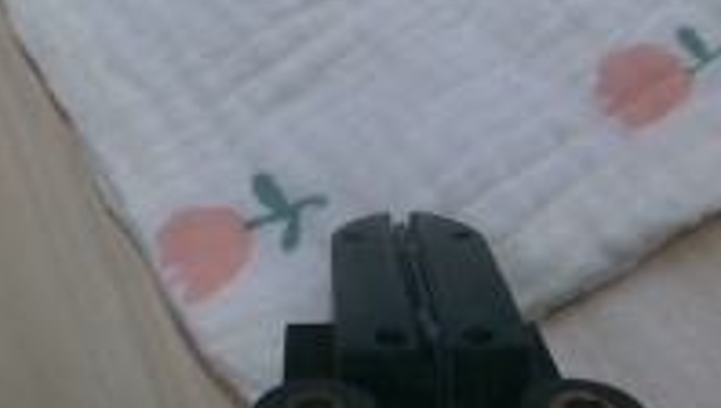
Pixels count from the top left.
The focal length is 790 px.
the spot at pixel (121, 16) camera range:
15.3 cm
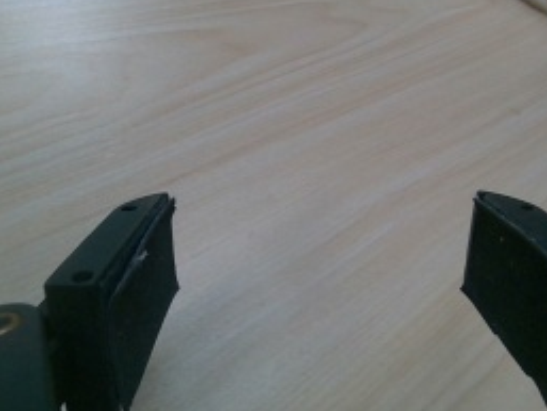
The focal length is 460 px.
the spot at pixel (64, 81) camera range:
17.1 cm
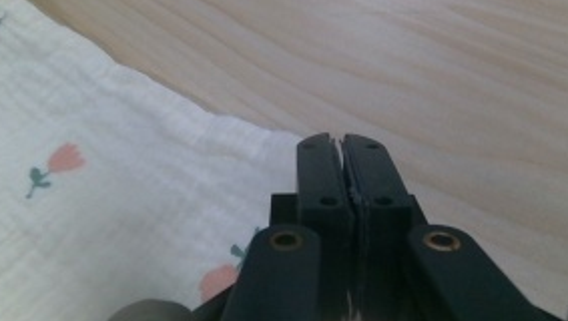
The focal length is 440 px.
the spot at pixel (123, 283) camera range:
14.6 cm
